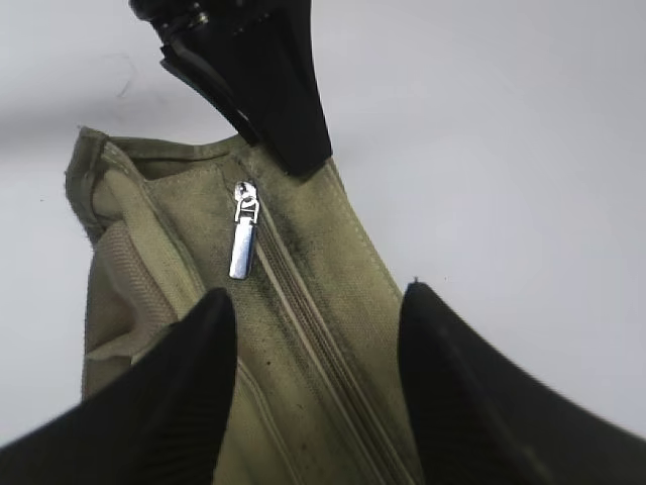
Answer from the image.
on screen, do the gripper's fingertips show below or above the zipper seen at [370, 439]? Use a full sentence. The gripper's fingertips appear above the zipper seen at [370, 439] in the photo.
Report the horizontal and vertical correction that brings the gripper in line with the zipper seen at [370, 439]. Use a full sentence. Lining the jaws up with the zipper seen at [370, 439] requires a translation of 1.8 centimeters to the right and 6.7 centimeters down.
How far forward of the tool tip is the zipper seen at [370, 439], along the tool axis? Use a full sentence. The gripper's remaining advance to be level with the zipper seen at [370, 439] is 2.7 centimeters.
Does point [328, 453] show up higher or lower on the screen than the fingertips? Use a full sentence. In the photo, point [328, 453] appears lower than the fingertips.
